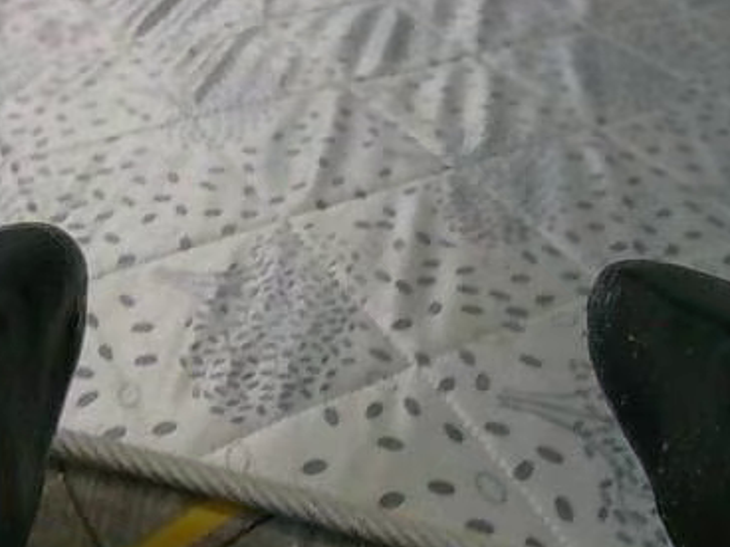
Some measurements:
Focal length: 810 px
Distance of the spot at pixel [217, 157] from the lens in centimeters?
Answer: 39.4 cm.
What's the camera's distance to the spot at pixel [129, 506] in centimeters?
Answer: 25.9 cm.
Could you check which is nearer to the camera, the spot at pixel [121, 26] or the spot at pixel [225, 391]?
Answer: The spot at pixel [225, 391].
